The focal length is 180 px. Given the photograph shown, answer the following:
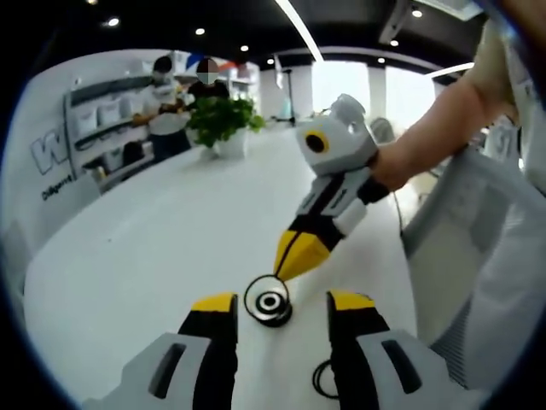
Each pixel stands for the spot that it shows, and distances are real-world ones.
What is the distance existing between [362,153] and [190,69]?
3.363 metres

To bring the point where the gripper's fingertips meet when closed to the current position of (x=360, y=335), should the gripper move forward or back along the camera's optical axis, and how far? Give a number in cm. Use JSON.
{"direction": "back", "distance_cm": 5.8}

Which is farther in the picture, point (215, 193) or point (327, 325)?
point (215, 193)

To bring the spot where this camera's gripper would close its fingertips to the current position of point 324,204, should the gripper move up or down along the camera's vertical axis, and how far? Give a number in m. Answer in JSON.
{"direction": "up", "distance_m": 0.064}

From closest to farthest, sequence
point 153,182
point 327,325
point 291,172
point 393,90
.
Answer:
point 327,325, point 291,172, point 153,182, point 393,90

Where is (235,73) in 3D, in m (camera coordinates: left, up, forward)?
(0.859, 2.674, 2.774)

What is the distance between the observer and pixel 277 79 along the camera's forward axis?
1.554m

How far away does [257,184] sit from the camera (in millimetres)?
485

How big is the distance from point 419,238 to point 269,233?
0.847 ft

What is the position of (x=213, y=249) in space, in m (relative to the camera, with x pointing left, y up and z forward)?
(0.102, -0.063, 0.269)

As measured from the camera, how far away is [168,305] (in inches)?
6.97

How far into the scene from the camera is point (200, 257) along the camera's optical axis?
0.255m

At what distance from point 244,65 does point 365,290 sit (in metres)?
4.624

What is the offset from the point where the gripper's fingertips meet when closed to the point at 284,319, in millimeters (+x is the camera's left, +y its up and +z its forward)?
(-2, -53, 44)

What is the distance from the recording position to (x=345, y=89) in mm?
3872

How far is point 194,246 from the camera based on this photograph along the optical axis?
0.913 ft

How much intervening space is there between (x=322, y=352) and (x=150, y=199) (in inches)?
23.09

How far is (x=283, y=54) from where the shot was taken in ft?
11.133

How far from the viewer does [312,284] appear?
206mm

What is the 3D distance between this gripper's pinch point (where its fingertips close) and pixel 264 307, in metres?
0.062

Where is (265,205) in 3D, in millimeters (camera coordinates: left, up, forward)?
(27, 9, 380)

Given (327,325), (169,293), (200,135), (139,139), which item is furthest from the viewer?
(139,139)

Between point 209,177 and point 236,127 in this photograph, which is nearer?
point 209,177

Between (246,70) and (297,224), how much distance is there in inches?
172.64

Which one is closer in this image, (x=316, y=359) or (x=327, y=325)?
(x=316, y=359)

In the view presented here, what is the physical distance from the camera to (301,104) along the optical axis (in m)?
4.442

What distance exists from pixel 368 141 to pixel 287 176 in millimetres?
369
